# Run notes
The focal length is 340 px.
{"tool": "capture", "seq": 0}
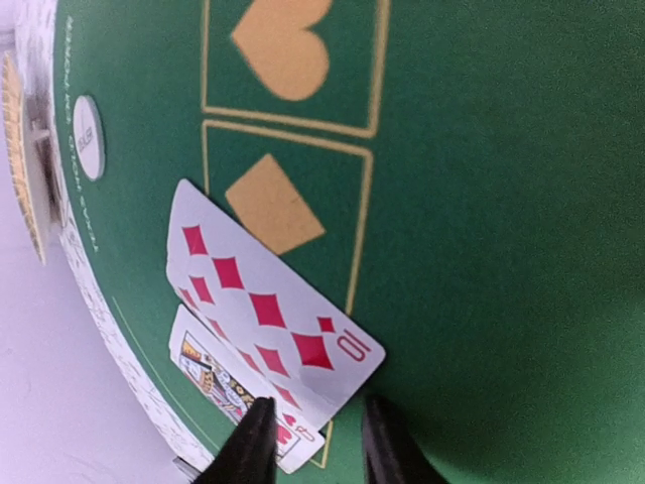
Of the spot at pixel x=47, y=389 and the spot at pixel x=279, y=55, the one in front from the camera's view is the spot at pixel x=279, y=55.
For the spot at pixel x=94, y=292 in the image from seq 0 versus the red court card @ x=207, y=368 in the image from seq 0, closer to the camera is the red court card @ x=207, y=368 in the image from seq 0.
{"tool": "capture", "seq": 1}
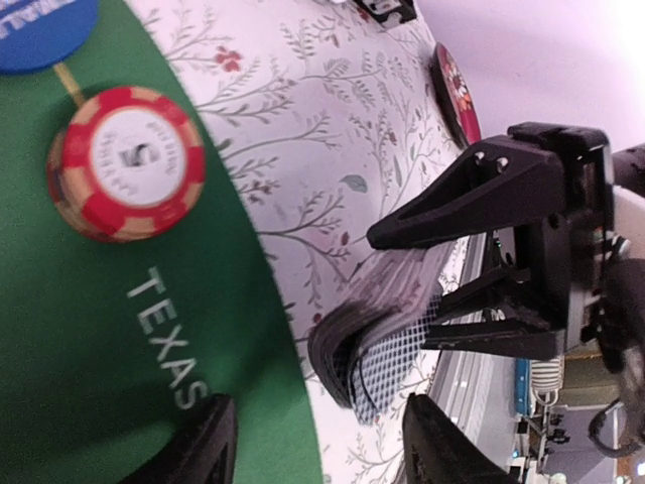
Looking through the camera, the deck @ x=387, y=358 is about 11 centimetres away.
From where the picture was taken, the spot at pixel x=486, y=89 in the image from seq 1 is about 50 centimetres away.
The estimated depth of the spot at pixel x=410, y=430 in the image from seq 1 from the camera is 9 centimetres.
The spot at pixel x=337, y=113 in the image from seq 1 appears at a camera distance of 18 centimetres.
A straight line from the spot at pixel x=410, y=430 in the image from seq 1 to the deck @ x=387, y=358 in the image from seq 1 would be 3 centimetres long.
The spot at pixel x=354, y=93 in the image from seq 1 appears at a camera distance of 20 centimetres.
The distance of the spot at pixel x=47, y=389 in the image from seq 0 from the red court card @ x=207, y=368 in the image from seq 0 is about 38 centimetres.
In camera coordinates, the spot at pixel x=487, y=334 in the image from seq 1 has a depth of 13 centimetres.
